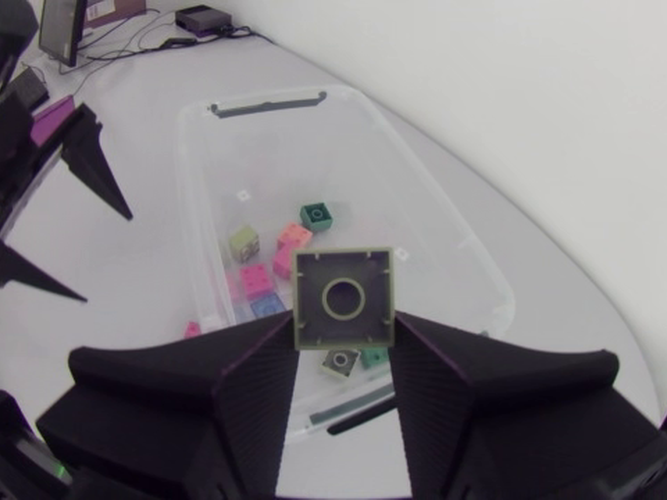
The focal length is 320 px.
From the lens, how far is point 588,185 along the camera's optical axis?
0.386 m

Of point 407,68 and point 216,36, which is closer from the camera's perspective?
point 407,68

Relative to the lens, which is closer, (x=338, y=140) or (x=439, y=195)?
(x=439, y=195)

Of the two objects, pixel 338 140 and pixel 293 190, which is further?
pixel 293 190

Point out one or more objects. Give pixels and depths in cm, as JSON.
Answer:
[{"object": "green brick", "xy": [343, 295], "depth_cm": 9.9}]

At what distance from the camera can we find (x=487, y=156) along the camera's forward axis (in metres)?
0.513

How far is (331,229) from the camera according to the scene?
414 millimetres

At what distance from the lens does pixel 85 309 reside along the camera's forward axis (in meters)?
0.297

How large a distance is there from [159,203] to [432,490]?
45.5 centimetres

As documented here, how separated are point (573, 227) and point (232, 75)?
769mm

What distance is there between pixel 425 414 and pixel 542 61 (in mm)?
511

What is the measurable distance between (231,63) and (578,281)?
0.891 meters

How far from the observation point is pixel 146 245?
0.362 metres

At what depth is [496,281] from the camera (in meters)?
0.198

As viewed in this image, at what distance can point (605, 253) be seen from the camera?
16.26 inches

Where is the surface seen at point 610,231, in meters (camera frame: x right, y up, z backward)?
(0.473, 0.025, -0.387)

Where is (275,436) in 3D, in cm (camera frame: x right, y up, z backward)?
(-1.6, -5.1, -7.5)

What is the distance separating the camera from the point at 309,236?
376mm
